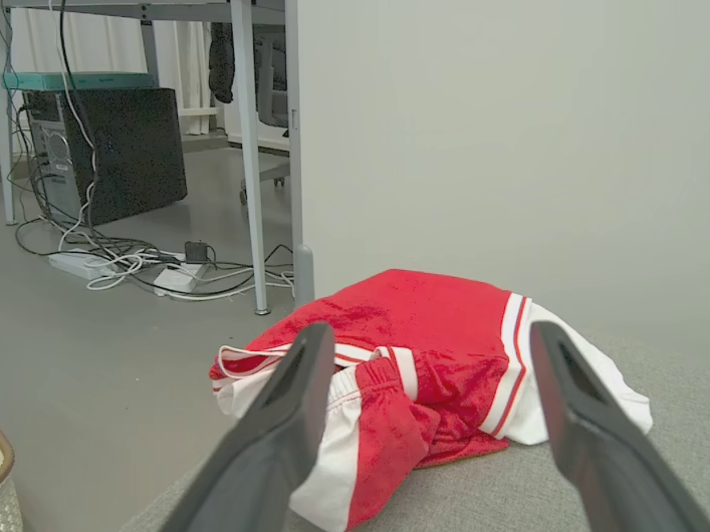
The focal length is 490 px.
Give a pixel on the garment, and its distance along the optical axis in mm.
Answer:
[423,380], 277 mm

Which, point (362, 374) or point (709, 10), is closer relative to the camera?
point (362, 374)

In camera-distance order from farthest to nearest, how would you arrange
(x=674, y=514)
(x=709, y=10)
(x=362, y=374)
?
(x=709, y=10)
(x=362, y=374)
(x=674, y=514)

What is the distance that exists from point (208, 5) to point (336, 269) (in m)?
0.759

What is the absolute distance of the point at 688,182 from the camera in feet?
2.044

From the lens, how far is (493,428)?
27.8cm

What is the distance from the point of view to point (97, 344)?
117.5 centimetres

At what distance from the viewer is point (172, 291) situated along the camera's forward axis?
1.421m

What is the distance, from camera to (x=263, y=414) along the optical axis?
0.270 ft

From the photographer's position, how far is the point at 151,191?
6.613 feet

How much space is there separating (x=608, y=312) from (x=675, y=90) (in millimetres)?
337

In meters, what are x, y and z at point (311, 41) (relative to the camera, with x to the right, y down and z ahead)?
(-0.069, -0.382, 0.887)

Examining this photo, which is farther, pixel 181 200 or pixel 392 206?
pixel 181 200

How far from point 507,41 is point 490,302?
1.725 feet

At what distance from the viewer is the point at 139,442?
87.2 cm

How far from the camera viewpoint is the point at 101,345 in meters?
1.167

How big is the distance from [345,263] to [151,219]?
49.08 inches

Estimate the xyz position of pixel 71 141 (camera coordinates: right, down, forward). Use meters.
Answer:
(-0.858, -0.381, 1.689)
